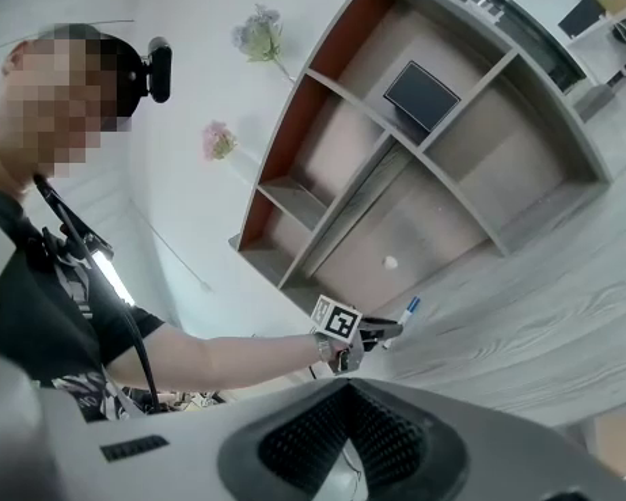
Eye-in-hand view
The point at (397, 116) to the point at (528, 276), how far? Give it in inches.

16.2 inches

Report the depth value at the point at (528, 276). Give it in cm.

21.6 centimeters

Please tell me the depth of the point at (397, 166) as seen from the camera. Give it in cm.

44.6 centimeters

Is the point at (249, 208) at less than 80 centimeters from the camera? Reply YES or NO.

YES

